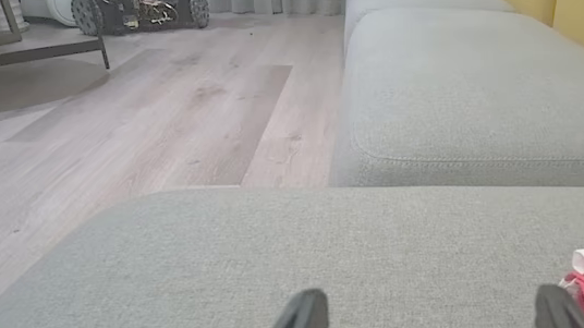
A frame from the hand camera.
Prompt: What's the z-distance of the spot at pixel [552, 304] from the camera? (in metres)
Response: It's about 0.087 metres away.

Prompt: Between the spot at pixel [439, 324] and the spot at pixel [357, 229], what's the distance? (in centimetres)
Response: About 13.6 centimetres, straight-line.

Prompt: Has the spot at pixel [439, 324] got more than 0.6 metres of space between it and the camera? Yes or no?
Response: No

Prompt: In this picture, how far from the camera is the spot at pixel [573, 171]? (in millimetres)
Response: It's 622 millimetres away.

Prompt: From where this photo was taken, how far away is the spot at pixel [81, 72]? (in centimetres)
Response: Somewhere near 252.1 centimetres.

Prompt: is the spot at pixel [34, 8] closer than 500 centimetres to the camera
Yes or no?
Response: Yes

